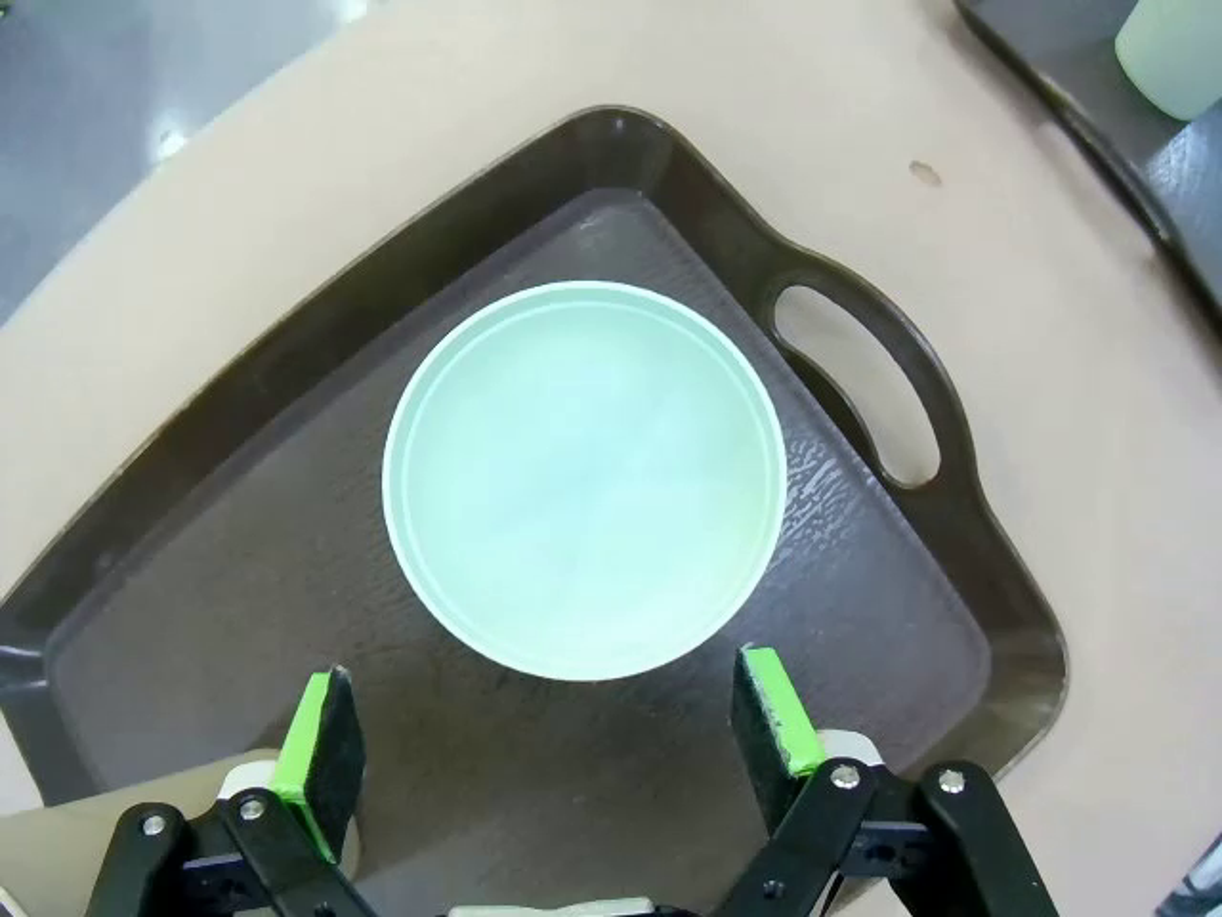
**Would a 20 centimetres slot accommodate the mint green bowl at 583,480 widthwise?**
Yes.

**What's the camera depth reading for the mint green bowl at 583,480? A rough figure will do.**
Around 20 centimetres.

